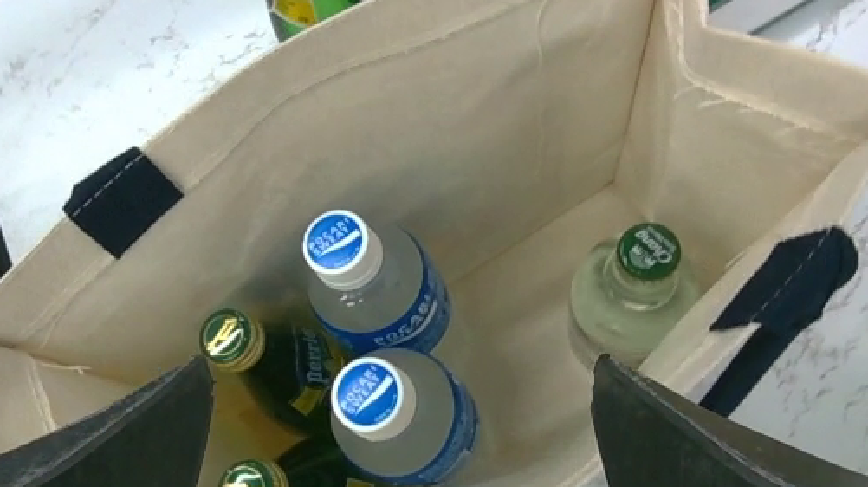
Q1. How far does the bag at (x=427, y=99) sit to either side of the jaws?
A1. 1.2 cm to the right

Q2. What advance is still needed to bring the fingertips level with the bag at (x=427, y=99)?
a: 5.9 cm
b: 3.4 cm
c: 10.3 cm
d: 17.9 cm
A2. d

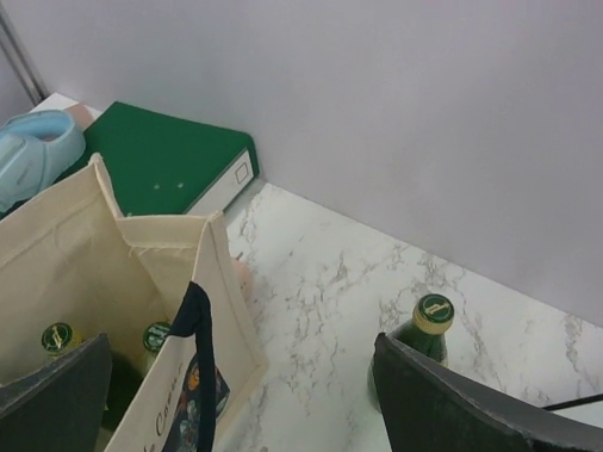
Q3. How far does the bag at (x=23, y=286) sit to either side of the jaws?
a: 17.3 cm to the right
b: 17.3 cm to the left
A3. b

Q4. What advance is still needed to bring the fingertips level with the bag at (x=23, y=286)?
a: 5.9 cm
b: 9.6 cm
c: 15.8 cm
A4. c

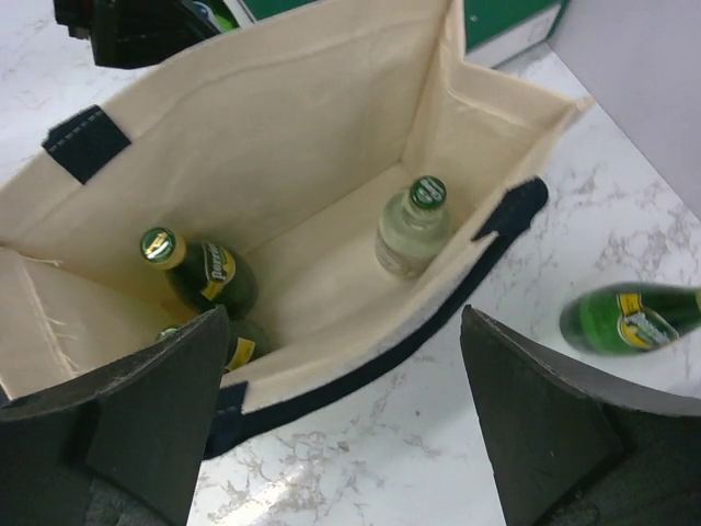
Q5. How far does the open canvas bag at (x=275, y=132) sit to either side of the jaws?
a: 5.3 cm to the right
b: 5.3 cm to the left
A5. b

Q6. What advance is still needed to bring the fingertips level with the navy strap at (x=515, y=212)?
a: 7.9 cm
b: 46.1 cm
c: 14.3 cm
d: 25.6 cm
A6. a

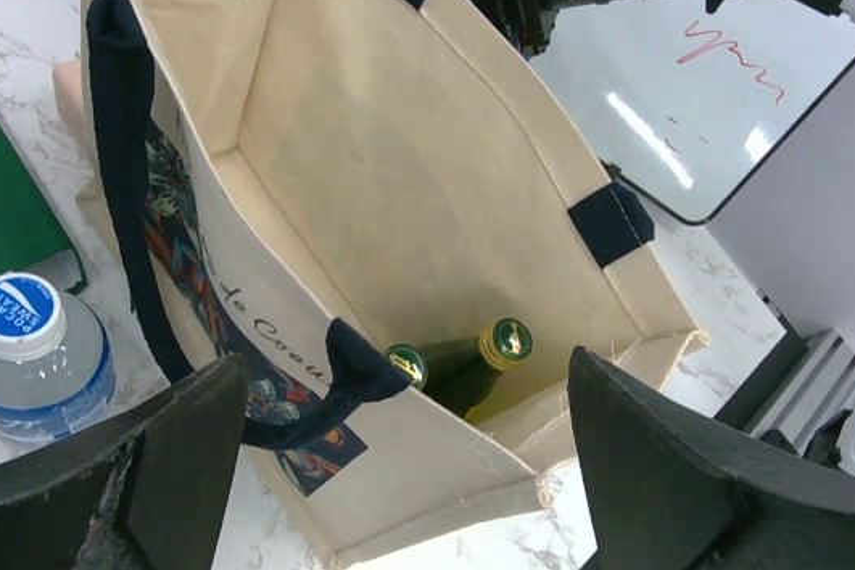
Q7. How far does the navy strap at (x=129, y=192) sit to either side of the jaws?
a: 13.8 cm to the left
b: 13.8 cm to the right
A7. a

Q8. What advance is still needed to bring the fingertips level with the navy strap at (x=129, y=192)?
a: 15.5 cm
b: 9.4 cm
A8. a

